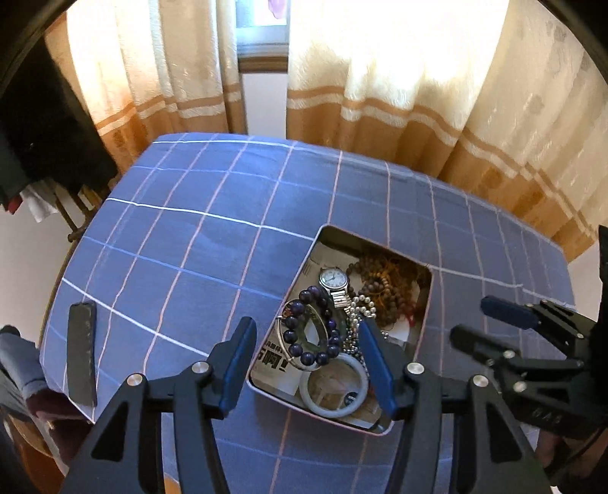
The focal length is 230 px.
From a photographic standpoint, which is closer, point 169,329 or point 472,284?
point 169,329

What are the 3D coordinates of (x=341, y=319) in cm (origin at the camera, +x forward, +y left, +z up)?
(25.3, -3.9, -6.5)

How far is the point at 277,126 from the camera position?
0.775 meters

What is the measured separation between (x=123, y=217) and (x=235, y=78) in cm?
56.7

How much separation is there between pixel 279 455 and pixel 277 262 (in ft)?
0.767

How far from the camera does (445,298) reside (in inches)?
11.23

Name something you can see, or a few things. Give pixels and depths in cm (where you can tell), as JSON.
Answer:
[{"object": "tin", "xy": [426, 308], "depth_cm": 23.1}, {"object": "blue checked tablecloth", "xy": [190, 258], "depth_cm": 28.5}, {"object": "pale jade bangle", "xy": [334, 386]}, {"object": "purple bead bracelet", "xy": [314, 329]}, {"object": "curtains", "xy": [399, 76], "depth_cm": 44.8}, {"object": "silver wristwatch", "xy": [334, 281], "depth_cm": 26.8}]

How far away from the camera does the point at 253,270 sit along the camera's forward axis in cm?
28.6

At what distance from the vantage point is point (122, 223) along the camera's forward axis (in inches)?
11.97

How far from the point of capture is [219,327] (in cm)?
24.9

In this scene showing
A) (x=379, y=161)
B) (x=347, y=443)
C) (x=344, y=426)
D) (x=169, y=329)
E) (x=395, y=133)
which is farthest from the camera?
(x=395, y=133)

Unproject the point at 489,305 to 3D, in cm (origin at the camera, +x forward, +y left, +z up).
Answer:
(15.3, -15.7, -3.8)

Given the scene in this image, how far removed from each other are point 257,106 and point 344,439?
0.935 metres

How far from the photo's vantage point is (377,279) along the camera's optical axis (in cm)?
26.7

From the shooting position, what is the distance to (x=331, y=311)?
24.6cm

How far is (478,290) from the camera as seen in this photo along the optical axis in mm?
292

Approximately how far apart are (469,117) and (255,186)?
69.4 cm

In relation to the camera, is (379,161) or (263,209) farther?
(379,161)
